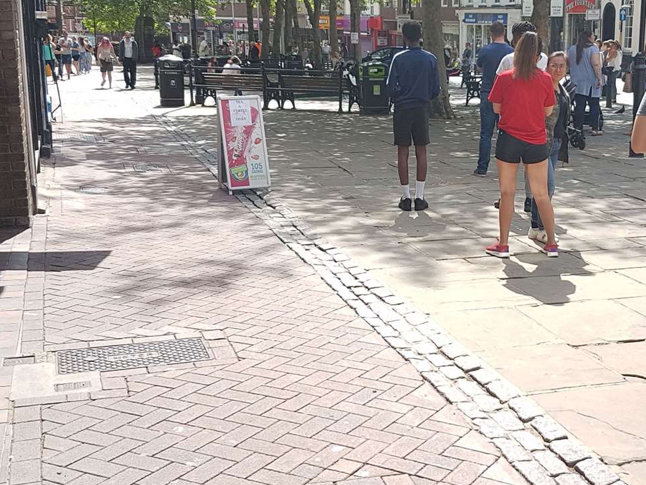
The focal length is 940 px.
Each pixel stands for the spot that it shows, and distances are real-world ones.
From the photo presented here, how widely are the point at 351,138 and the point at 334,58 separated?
74.7 ft

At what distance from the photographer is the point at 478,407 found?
14.9 ft

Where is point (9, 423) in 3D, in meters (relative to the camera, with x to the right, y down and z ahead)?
(-1.40, 0.81, 4.49)

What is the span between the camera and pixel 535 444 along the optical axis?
13.5 ft

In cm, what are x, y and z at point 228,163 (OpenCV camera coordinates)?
(-103, -87, 1048)

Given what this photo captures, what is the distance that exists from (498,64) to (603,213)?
2.61 meters

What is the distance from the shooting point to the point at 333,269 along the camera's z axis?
7194 mm

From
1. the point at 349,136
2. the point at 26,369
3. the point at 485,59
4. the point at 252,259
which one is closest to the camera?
the point at 26,369

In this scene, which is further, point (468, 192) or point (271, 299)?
point (468, 192)

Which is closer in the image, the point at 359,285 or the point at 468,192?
the point at 359,285

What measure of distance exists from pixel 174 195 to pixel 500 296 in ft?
17.3

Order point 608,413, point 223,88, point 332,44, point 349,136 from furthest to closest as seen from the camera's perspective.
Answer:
point 332,44
point 223,88
point 349,136
point 608,413

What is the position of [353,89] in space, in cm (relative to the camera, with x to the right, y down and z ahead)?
(70, -352, 2144)

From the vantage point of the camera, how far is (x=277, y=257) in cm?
768

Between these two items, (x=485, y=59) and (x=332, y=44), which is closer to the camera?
(x=485, y=59)

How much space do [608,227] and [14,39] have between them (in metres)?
5.60

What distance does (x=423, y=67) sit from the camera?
8.83m

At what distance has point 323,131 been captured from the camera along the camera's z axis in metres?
17.5

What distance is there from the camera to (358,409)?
4.55 meters

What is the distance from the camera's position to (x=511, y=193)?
23.9 ft

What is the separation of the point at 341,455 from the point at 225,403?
0.81 metres

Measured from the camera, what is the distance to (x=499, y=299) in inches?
248

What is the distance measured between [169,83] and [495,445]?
65.7 ft
